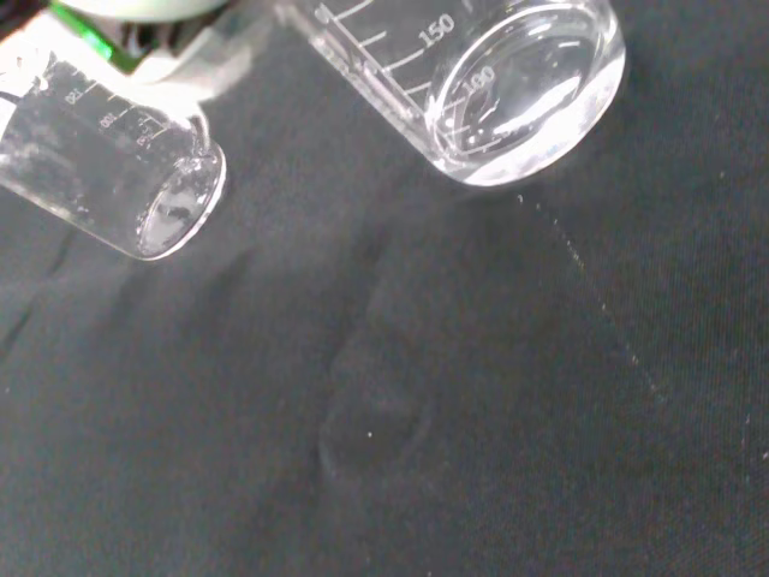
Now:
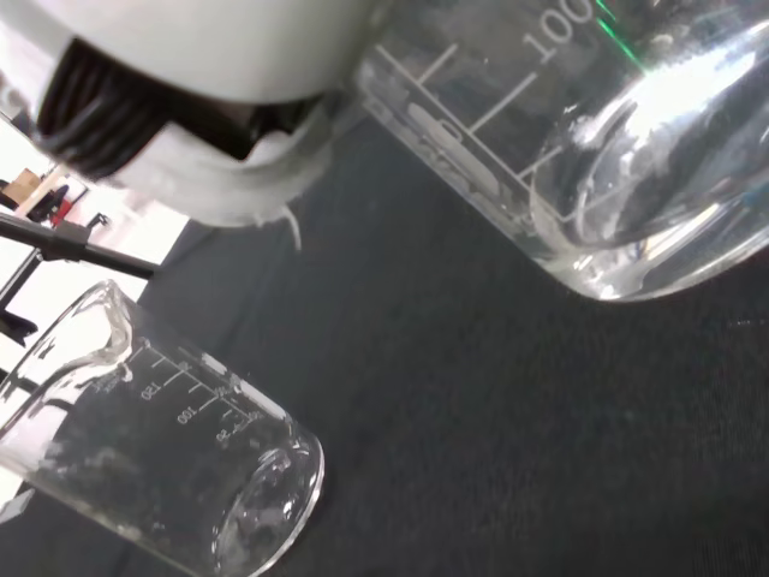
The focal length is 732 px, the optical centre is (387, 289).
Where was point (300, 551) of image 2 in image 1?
[203, 236]
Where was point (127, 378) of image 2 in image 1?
[43, 87]
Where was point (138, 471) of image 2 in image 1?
[65, 164]
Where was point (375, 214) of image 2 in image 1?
out of view
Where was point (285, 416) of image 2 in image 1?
[191, 128]
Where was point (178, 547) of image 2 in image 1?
[105, 225]
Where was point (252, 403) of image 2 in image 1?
[163, 115]
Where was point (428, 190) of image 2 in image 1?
out of view
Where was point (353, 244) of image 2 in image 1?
out of view
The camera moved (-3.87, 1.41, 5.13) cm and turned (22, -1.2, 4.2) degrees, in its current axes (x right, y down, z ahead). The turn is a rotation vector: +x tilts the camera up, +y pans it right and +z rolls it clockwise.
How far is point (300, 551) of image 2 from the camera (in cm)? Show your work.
Match in image 1: (203, 236)
Lens distortion: small
With the camera's turn undone = (203, 236) rotated by (-22, 1.2, -4.2) degrees = (218, 538)
Parallax in x = 218 - 300 = -82 px
Pixels from centre = 218 - 387 = -169 px
Depth = (focal length · move right - pixels from centre · move ahead) / parallax = (732 · (-3.87) - (-169) · 5.13) / (-82) = (-2832.84 - (-866.97)) / (-82) = -1965.87 / (-82) = 24.0 cm
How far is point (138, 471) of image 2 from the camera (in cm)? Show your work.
Match in image 1: (65, 164)
Lens distortion: small
With the camera's turn undone = (65, 164) rotated by (-22, 1.2, -4.2) degrees = (81, 472)
Parallax in x = 81 - 138 = -57 px
Pixels from centre = 81 - 387 = -306 px
Depth = (focal length · move right - pixels from centre · move ahead) / parallax = (732 · (-3.87) - (-306) · 5.13) / (-57) = (-2832.84 - (-1569.78)) / (-57) = -1263.06 / (-57) = 22.2 cm
